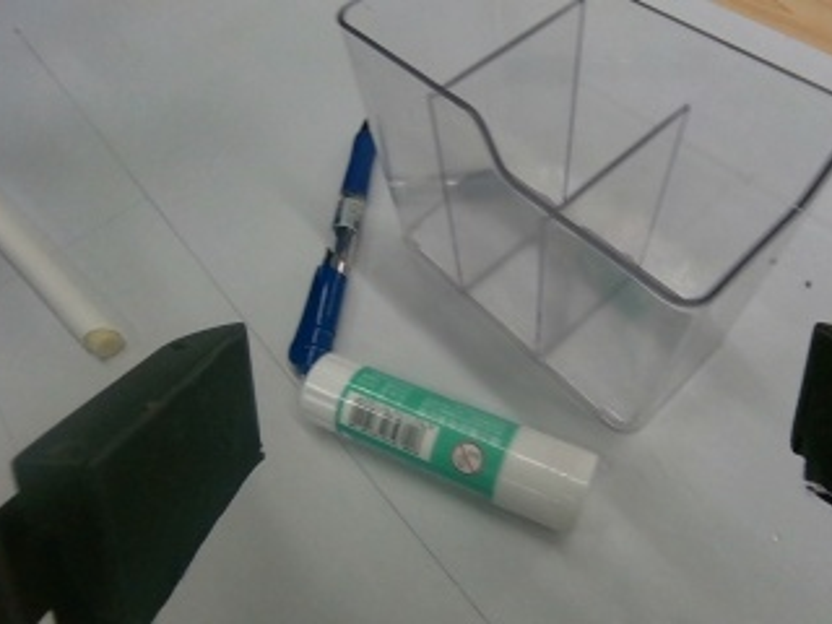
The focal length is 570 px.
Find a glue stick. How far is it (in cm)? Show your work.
Position in the image: (513, 464)
Edges: (302, 387), (584, 494)
Size in pixels = √((584 - 302)² + (494 - 387)²) = 302 px
Actual size ≈ 9.6 cm
Depth = focal length × actual size / size in pixels = 570 × 9.6 / 302 = 18.1 cm
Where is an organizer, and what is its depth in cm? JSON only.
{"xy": [604, 263], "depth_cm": 13.0}
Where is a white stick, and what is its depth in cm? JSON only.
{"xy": [24, 245], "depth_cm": 24.7}
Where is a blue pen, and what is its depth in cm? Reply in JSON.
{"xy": [313, 339], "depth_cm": 21.2}
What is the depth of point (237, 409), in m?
0.084
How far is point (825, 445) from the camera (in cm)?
8.6
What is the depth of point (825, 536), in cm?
17.4
